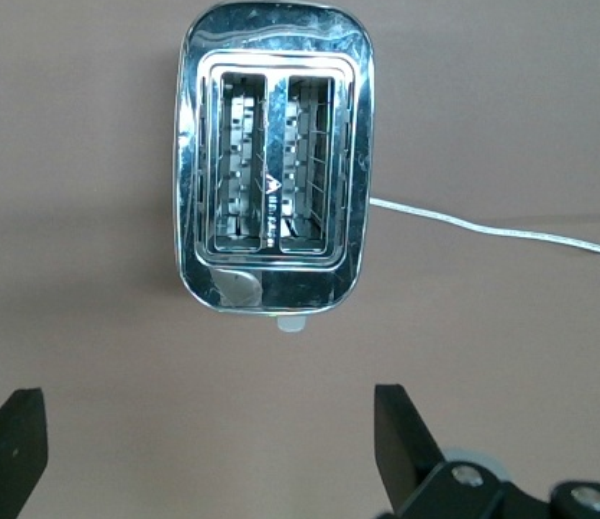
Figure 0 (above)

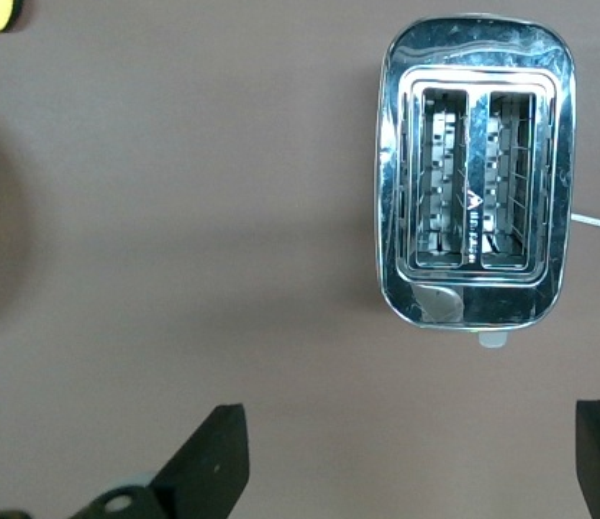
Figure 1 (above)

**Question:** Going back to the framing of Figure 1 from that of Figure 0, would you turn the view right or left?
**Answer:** left

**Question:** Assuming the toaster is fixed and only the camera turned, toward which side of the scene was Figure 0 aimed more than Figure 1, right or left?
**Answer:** right

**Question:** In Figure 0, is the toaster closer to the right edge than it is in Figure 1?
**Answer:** no

